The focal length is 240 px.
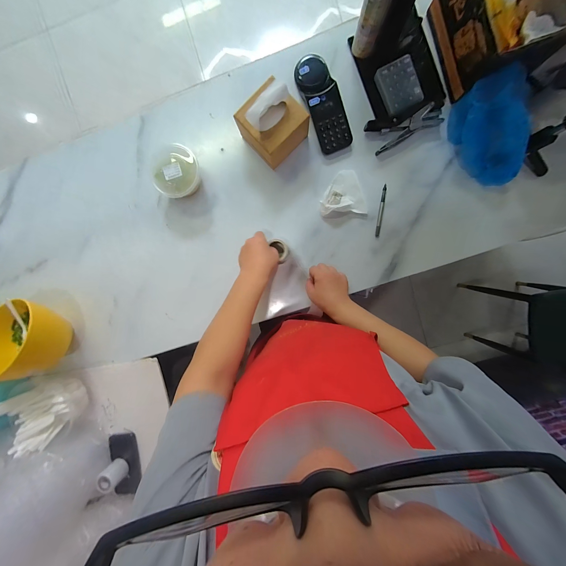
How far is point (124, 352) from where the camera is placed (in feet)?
2.145

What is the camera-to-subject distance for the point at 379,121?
0.547 m

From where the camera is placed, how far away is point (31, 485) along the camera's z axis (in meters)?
0.511

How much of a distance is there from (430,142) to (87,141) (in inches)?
33.13

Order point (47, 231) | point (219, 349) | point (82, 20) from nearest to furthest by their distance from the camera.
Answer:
point (219, 349)
point (47, 231)
point (82, 20)

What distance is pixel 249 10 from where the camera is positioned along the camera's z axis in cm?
145.9

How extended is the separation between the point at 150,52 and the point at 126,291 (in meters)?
1.678

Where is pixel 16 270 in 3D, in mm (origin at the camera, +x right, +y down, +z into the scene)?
(-745, -35, 665)

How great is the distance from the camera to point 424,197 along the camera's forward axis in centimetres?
56.7

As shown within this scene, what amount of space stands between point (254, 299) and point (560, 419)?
126.5cm

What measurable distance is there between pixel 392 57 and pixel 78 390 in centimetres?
114.8

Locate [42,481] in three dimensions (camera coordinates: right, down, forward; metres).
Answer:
(-0.532, 0.438, 0.526)

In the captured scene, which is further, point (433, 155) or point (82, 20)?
point (82, 20)

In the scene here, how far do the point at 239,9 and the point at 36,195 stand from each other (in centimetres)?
169.1

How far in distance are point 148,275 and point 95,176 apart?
284 mm

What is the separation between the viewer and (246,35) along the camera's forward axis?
145.5cm

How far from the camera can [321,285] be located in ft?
1.666

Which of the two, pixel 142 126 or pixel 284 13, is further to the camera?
pixel 284 13

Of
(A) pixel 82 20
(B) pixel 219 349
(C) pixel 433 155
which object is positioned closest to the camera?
(B) pixel 219 349

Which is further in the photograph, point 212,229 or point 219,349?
point 212,229

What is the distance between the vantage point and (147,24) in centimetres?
139.5

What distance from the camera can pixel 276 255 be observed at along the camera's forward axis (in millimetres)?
532

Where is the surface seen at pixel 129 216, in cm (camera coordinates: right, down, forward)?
(-40.6, -17.7, 62.9)
